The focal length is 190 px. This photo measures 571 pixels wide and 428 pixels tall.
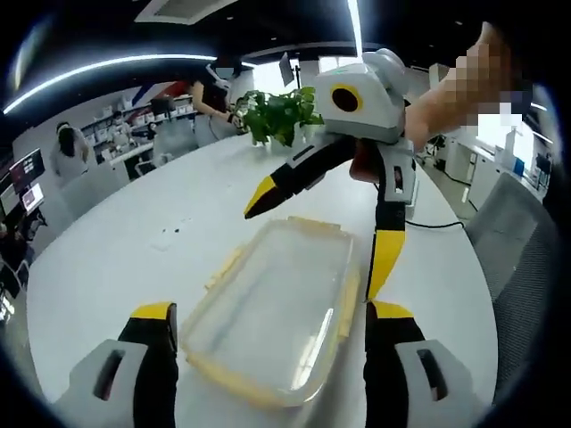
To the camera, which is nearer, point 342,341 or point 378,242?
point 378,242

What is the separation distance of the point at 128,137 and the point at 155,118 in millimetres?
1254

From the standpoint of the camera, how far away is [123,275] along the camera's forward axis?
0.766ft

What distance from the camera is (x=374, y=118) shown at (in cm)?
12.1

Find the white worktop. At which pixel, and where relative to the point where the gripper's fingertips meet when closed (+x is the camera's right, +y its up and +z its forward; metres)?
(125, 232), offset (-0.369, 0.011, 0.218)

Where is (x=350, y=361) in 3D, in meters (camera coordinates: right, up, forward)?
(0.068, -0.140, 0.132)

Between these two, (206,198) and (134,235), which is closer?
(134,235)

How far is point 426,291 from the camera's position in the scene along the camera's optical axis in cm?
17.9

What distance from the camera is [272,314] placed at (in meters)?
0.190

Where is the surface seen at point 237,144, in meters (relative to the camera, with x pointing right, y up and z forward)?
(-0.238, 0.405, 0.999)

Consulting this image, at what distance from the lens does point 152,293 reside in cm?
20.8

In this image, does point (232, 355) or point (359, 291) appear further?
point (359, 291)

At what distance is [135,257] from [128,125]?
464.2 cm

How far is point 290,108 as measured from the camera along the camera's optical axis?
59.4 cm

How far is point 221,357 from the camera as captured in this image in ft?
0.476

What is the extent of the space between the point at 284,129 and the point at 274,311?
63.0 centimetres

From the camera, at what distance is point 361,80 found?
0.104 meters

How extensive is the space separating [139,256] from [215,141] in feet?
3.953

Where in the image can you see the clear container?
(272, 312)
